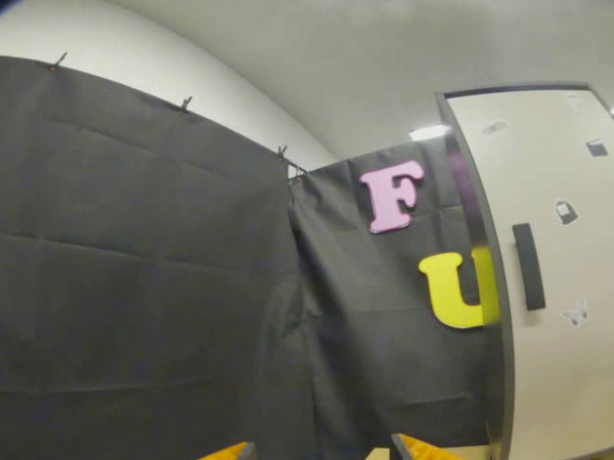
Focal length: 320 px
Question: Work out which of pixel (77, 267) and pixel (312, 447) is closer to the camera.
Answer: Pixel (77, 267)

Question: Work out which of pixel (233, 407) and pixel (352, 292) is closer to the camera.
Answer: Pixel (233, 407)

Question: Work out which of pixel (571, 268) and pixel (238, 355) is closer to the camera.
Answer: Pixel (571, 268)

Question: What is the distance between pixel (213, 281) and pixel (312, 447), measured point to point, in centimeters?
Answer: ~82.2 cm

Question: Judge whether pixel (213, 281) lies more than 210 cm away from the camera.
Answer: No

